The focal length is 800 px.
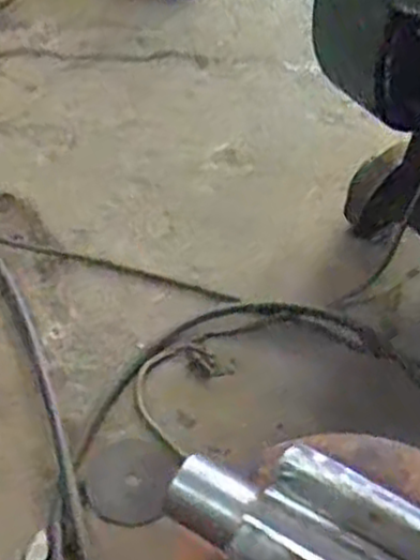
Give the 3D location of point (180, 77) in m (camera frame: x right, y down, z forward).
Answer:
(-0.047, -0.328, 1.330)

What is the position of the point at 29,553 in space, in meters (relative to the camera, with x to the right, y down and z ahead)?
(-0.176, 0.267, 0.778)

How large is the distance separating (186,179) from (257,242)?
137mm

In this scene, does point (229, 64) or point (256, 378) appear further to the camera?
point (229, 64)

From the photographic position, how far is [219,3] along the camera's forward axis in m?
1.474

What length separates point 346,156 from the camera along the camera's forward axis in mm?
1193

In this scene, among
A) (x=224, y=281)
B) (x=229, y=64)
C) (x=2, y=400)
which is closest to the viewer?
(x=2, y=400)

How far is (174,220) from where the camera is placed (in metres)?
1.082

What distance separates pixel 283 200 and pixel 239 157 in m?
0.100

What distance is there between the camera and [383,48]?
0.669 metres

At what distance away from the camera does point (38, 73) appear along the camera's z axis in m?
1.218

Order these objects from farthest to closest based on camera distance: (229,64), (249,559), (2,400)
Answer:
(229,64), (2,400), (249,559)

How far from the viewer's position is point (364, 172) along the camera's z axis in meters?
1.054

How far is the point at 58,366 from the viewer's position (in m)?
0.927

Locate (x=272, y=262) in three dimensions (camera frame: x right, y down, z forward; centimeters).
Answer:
(8.5, -2.2, 108.4)

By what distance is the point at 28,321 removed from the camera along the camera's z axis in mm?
966

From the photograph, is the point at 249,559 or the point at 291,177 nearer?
the point at 249,559

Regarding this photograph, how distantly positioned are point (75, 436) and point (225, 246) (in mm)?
340

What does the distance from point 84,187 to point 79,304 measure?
0.198m

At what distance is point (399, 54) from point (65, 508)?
0.539m

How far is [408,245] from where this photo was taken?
1070 mm

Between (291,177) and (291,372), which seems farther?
(291,177)

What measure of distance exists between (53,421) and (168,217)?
33.3 cm
